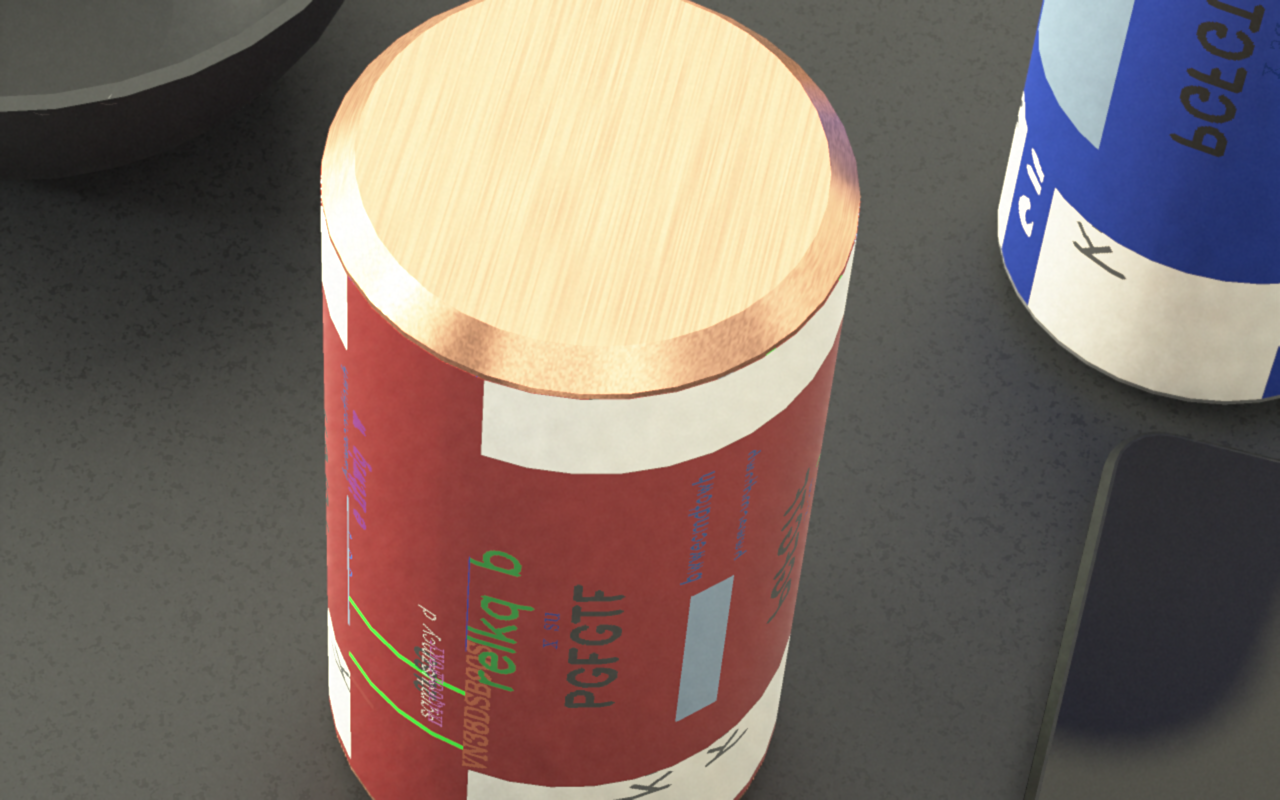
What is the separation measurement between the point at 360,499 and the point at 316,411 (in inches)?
4.05

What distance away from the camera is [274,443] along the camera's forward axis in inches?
22.18

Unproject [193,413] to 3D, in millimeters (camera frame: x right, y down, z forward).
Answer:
(-70, 2, 566)

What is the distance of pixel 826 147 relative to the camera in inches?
17.50

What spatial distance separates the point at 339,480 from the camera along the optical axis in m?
0.473

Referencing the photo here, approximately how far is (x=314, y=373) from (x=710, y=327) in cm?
15.7

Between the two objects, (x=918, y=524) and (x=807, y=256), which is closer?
(x=807, y=256)

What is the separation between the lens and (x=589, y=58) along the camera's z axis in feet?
1.480

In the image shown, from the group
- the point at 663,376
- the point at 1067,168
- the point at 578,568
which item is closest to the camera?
the point at 663,376

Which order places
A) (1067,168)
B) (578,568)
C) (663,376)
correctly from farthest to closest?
(1067,168) > (578,568) > (663,376)

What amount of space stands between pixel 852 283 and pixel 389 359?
0.168 meters

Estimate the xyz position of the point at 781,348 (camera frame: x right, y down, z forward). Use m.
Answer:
(0.017, -0.006, 0.432)

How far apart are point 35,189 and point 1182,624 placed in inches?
7.79

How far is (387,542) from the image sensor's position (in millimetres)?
466

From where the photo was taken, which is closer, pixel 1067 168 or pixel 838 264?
pixel 838 264

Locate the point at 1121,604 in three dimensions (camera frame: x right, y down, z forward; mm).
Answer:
(72, 31, 544)

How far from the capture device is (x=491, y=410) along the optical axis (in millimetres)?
430

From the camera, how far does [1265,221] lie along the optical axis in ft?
1.766

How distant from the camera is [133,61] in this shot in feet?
1.982

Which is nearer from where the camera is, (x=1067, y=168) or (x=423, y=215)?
(x=423, y=215)

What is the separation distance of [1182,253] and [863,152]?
77 millimetres

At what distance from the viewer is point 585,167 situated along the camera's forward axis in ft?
1.444

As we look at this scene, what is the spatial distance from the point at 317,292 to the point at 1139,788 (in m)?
0.155
